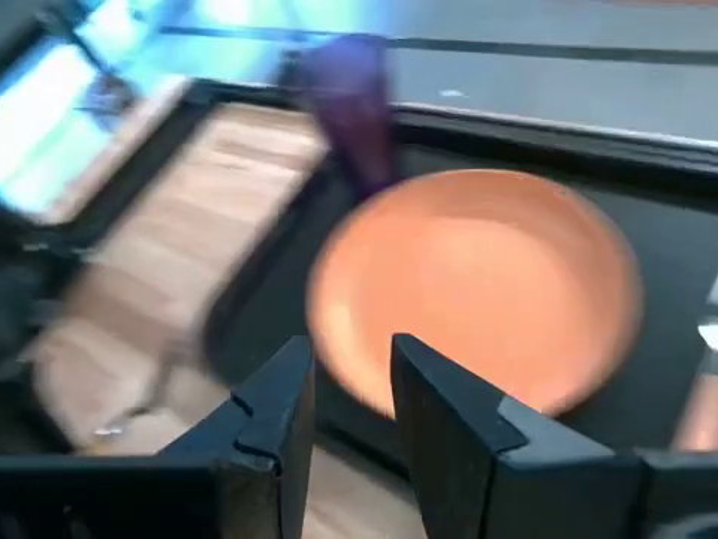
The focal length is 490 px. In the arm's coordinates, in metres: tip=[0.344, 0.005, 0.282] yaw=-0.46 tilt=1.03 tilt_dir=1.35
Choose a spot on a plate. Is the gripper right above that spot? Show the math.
Plate: pixel (473, 292)
Where the gripper would land: (487, 533)
Error right in the image ~ 0.027 m, ignoring height (the point only appears left of the landing spot because of the viewpoint)
Error up in the image ~ 0.187 m
Image right, in the arm's axes = (cos(yaw), sin(yaw)) = (cos(-0.46), sin(-0.46)) = (0.896, -0.444)
Image up, in the arm's axes = (-sin(yaw), cos(yaw)) = (0.444, 0.896)
Move = error right * image right + error up * image up = 0.027 * (0.896, -0.444) + 0.187 * (0.444, 0.896) = (0.107, 0.156) m
New position = tip + move = (0.344, 0.005) + (0.107, 0.156) = (0.451, 0.161) m
Distance to move = sqrt(0.107**2 + 0.156**2) = 0.189 m
Lined up (within 0.02 m)? 0.189 >= 0.02, so no
